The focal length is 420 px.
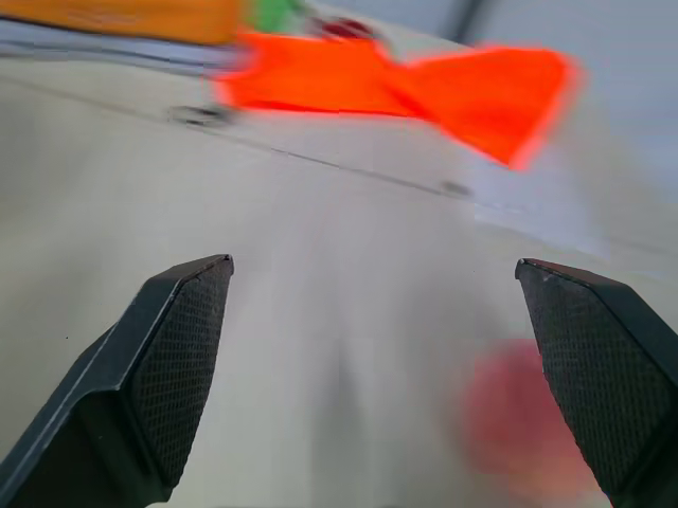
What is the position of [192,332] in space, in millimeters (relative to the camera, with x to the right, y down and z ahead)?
(-25, 14, 75)

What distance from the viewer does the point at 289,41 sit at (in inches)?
16.27

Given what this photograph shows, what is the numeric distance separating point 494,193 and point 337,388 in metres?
0.236

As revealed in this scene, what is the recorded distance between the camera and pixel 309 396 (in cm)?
19.3

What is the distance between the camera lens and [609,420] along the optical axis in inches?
2.65

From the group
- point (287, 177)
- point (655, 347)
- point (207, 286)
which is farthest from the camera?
point (287, 177)

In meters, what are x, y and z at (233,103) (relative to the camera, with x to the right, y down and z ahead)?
(-0.083, -0.124, 0.347)

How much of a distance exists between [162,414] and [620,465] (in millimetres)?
71

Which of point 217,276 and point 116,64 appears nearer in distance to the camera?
point 217,276

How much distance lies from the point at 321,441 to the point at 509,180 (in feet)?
0.962

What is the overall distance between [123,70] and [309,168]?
0.189 meters

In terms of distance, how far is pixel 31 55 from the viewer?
0.313 meters

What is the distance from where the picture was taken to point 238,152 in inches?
12.07

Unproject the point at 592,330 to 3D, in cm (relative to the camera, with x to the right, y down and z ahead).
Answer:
(4.5, 1.4, 7.2)

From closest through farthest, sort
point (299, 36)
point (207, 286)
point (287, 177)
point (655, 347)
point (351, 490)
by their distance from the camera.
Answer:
point (655, 347) → point (207, 286) → point (351, 490) → point (287, 177) → point (299, 36)

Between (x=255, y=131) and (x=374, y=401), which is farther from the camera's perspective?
(x=255, y=131)

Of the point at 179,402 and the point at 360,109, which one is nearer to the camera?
the point at 179,402

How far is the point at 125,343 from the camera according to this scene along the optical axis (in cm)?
6.1

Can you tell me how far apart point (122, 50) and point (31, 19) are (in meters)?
0.060

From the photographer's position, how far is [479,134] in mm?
404

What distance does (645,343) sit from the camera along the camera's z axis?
6.1cm

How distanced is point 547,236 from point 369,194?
0.145 meters

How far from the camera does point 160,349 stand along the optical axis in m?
0.064
